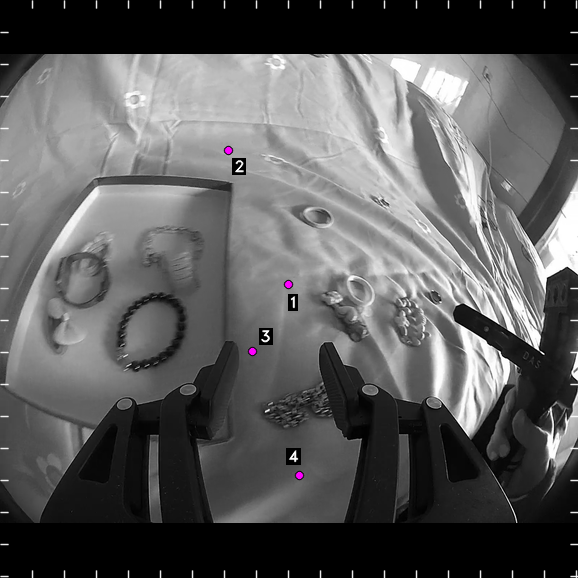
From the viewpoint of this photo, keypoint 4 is 0.11 m away.
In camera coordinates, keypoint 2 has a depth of 0.34 m.
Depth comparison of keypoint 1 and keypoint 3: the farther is keypoint 1.
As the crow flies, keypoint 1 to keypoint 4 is 0.17 m.
